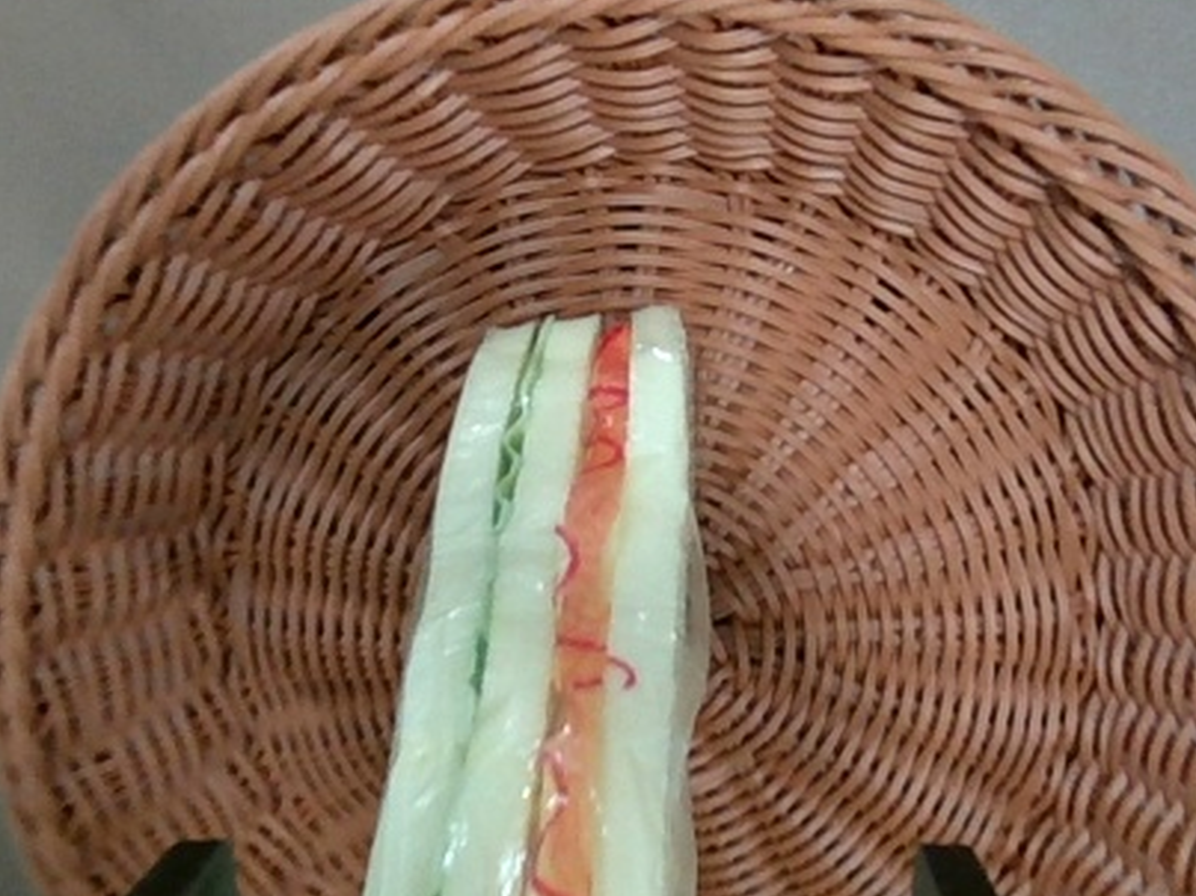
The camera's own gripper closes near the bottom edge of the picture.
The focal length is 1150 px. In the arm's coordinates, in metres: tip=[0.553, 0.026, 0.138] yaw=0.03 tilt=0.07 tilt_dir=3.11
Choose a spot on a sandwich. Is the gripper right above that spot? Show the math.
Sandwich: pixel (553, 716)
Going straight down, the gripper lands at: (611, 767)
Error right in the image ≈ -0.011 m
Error up in the image ≈ 0.007 m
Image right, in the arm's axes = (cos(yaw), sin(yaw)) = (cos(0.03), sin(0.03)) = (1.000, 0.030)
Image up, in the arm's axes = (-sin(yaw), cos(yaw)) = (-0.030, 1.000)
Move = error right × image right + error up × image up = -0.011 × (1.000, 0.030) + 0.007 × (-0.030, 1.000) = (-0.011, 0.007) m
Goal = tip + move = (0.553, 0.026) + (-0.011, 0.007) = (0.542, 0.033) m
Distance to move = √((-0.011)² + 0.007²) = 0.013 m
Lined up (within 0.02 m)? 0.013 < 0.02, so yes
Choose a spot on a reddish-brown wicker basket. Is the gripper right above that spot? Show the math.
Reddish-brown wicker basket: pixel (989, 538)
Going straight down, the gripper lands at: (611, 767)
Error right in the image ≈ 0.081 m
Error up in the image ≈ 0.023 m
Image right, in the arm's axes = (cos(yaw), sin(yaw)) = (cos(0.03), sin(0.03)) = (1.000, 0.030)
Image up, in the arm's axes = (-sin(yaw), cos(yaw)) = (-0.030, 1.000)
Move = error right × image right + error up × image up = 0.081 × (1.000, 0.030) + 0.023 × (-0.030, 1.000) = (0.080, 0.025) m
Goal = tip + move = (0.553, 0.026) + (0.080, 0.025) = (0.633, 0.051) m
Distance to move = √(0.080² + 0.025²) = 0.084 m
Lined up (within 0.02 m)? 0.084 ≥ 0.02, so no
